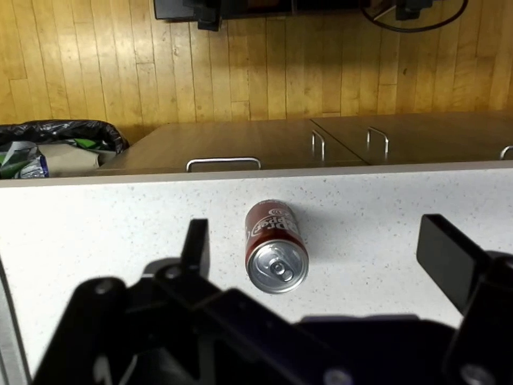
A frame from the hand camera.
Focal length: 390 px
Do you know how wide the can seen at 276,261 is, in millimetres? Close to 51 mm.
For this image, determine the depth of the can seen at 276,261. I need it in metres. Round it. It's roughly 0.33 m from the lens.
